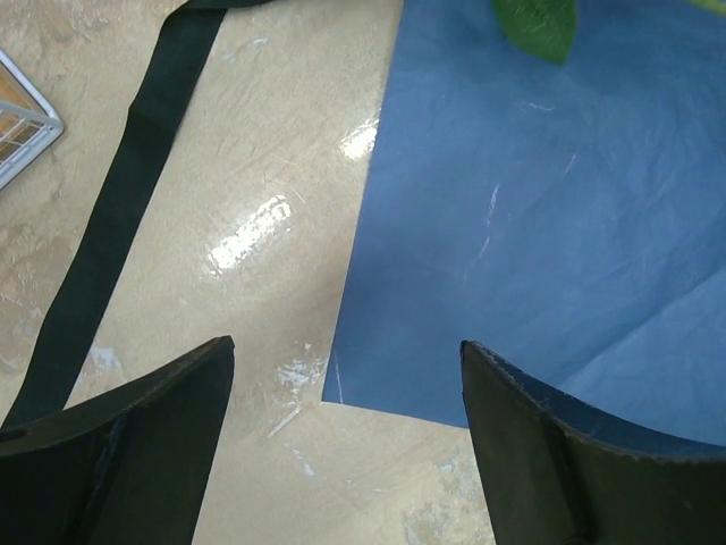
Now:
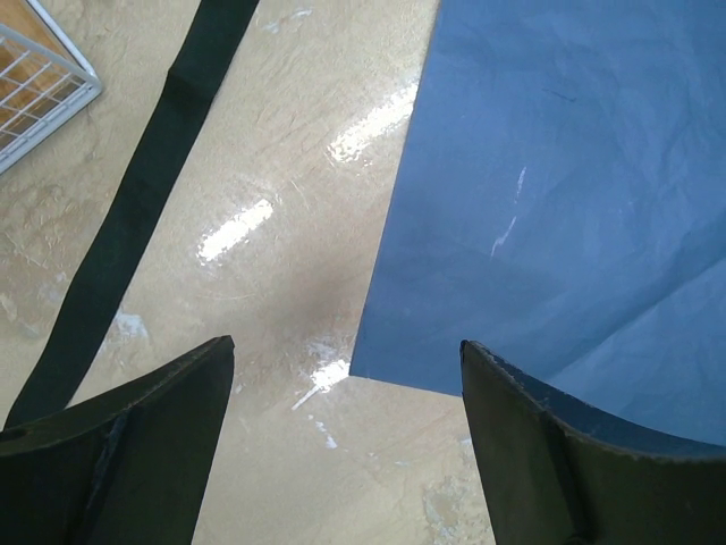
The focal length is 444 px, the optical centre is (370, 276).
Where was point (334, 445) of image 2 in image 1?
[311, 472]
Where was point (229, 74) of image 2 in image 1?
[188, 106]
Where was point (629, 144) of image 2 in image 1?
[608, 157]
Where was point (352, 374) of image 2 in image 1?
[325, 400]
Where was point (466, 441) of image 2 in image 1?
[446, 466]
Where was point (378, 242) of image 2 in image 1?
[346, 268]
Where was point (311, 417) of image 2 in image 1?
[287, 445]
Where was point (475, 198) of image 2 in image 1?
[446, 219]
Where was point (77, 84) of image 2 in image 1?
[37, 126]
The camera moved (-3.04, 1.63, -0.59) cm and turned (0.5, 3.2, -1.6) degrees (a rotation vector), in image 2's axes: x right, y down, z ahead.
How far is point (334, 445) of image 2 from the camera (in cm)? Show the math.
Same point in image 1: (311, 472)
Lens distortion: small
Corrected for the turn = (311, 472) rotated by (-0.5, -3.2, 1.6) degrees = (280, 476)
Shift in x = 280 - 334 = -54 px
Pixels from centre = 280 - 370 = -90 px
Depth = (focal length × move right - pixels from centre × move ahead) / shift = (444 × (-3.04) - (-90) × (-0.59)) / (-54) = (-1349.76 - 53.1) / (-54) = -1402.86 / (-54) = 26.0 cm
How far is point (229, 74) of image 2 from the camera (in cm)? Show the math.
Same point in image 1: (188, 106)
Lens distortion: small
Corrected for the turn = (188, 106) rotated by (-0.5, -3.2, 1.6) degrees = (164, 101)
Shift in x = 164 - 229 = -65 px
Pixels from centre = 164 - 370 = -206 px
Depth = (focal length × move right - pixels from centre × move ahead) / shift = (444 × (-3.04) - (-206) × (-0.59)) / (-65) = (-1349.76 - 121.54) / (-65) = -1471.3 / (-65) = 22.6 cm
